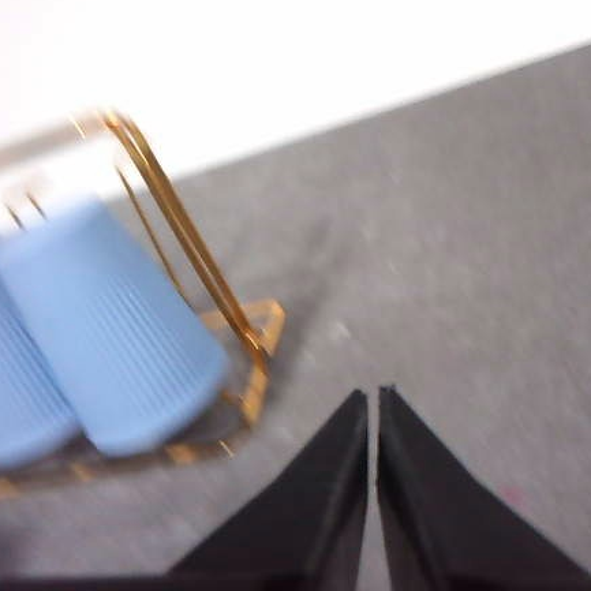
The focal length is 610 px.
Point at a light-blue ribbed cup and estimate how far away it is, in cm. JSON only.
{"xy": [138, 366], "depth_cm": 30.1}
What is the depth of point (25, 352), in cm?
33.2
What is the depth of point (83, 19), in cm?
68.7
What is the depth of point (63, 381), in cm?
31.2
